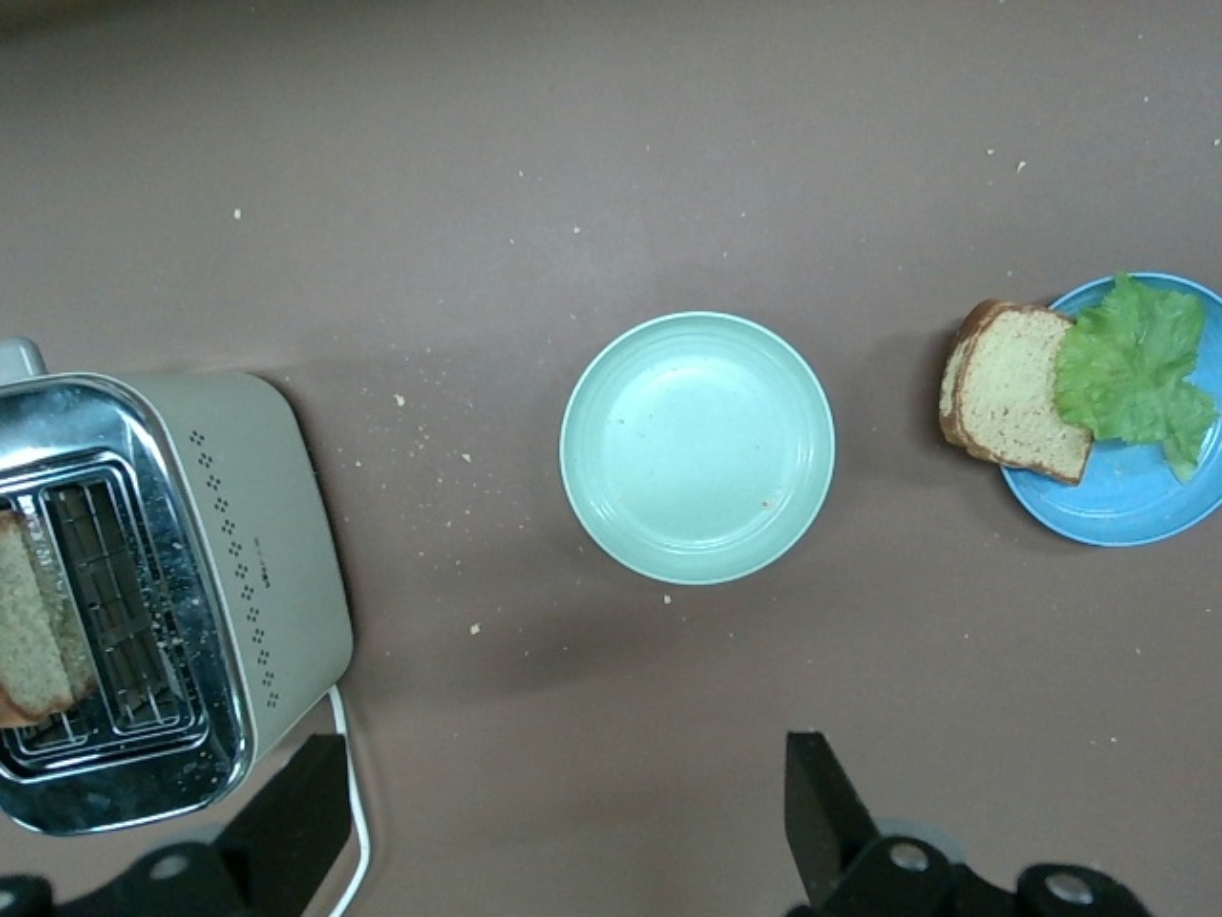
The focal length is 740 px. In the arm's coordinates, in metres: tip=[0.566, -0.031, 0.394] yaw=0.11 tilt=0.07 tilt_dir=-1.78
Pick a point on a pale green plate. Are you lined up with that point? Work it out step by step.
Pale green plate: at (697, 449)
Spot straight below the gripper: (615, 467)
Error right in the image: about 0.062 m
Error up in the image: about 0.011 m
Image right, in the arm's axes = (cos(yaw), sin(yaw)) = (cos(0.11), sin(0.11)) = (0.994, 0.110)
Image up, in the arm's axes = (-sin(yaw), cos(yaw)) = (-0.110, 0.994)
Move = error right * image right + error up * image up = 0.062 * (0.994, 0.110) + 0.011 * (-0.110, 0.994) = (0.060, 0.018) m
New position = tip + move = (0.566, -0.031) + (0.060, 0.018) = (0.626, -0.013) m
Distance to move = sqrt(0.060^2 + 0.018^2) = 0.063 m
Lined up (within 0.02 m)? 0.063 >= 0.02, so no
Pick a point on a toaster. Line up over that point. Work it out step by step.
Toaster: at (231, 554)
Spot straight below the gripper: (615, 467)
Error right in the image: about -0.213 m
Error up in the image: about -0.022 m
Image right, in the arm's axes = (cos(yaw), sin(yaw)) = (cos(0.11), sin(0.11)) = (0.994, 0.110)
Image up, in the arm's axes = (-sin(yaw), cos(yaw)) = (-0.110, 0.994)
Move = error right * image right + error up * image up = -0.213 * (0.994, 0.110) + (-0.022) * (-0.110, 0.994) = (-0.209, -0.045) m
New position = tip + move = (0.566, -0.031) + (-0.209, -0.045) = (0.357, -0.076) m
Distance to move = sqrt((-0.209)^2 + (-0.045)^2) = 0.214 m
Lined up before the move (within 0.02 m)? 0.214 >= 0.02, so no
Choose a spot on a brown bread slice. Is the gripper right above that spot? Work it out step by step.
Brown bread slice: at (1012, 392)
Spot straight below the gripper: (615, 467)
Error right in the image: about 0.270 m
Error up in the image: about 0.052 m
Image right, in the arm's axes = (cos(yaw), sin(yaw)) = (cos(0.11), sin(0.11)) = (0.994, 0.110)
Image up, in the arm's axes = (-sin(yaw), cos(yaw)) = (-0.110, 0.994)
Move = error right * image right + error up * image up = 0.270 * (0.994, 0.110) + 0.052 * (-0.110, 0.994) = (0.263, 0.081) m
New position = tip + move = (0.566, -0.031) + (0.263, 0.081) = (0.829, 0.050) m
Distance to move = sqrt(0.263^2 + 0.081^2) = 0.275 m
Lined up (within 0.02 m)? 0.275 >= 0.02, so no
